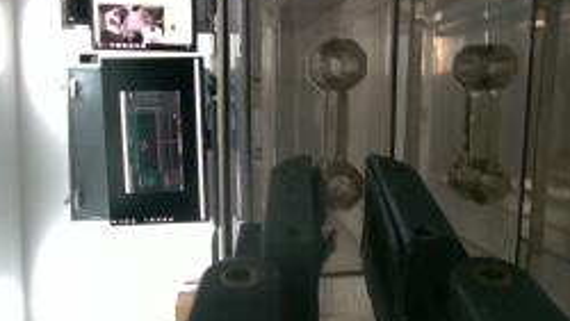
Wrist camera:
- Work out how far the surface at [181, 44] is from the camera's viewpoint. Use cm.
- 153.2 centimetres.
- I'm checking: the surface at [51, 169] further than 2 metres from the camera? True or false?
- true
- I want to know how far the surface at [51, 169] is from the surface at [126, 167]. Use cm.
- Estimated: 201.1 centimetres.
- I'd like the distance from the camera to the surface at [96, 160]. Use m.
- Estimated at 3.091 metres.
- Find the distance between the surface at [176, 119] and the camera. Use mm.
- It's about 1629 millimetres away.
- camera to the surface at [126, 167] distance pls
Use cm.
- About 167.4 centimetres.
